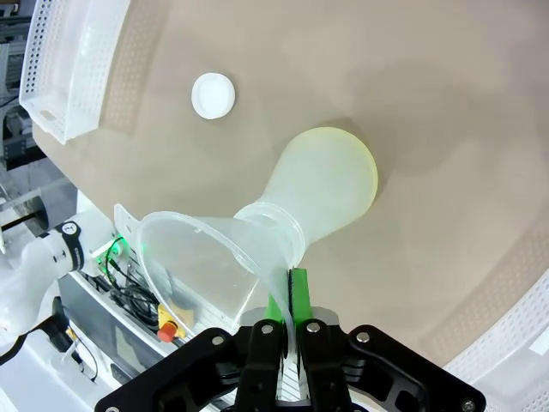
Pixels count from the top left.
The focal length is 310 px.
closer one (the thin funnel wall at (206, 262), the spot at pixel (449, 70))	The thin funnel wall at (206, 262)
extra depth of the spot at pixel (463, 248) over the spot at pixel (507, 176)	4 centimetres
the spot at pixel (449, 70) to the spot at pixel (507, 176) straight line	12 centimetres
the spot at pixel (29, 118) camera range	144 centimetres
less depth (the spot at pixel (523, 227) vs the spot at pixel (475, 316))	The spot at pixel (523, 227)
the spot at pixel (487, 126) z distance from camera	24 centimetres
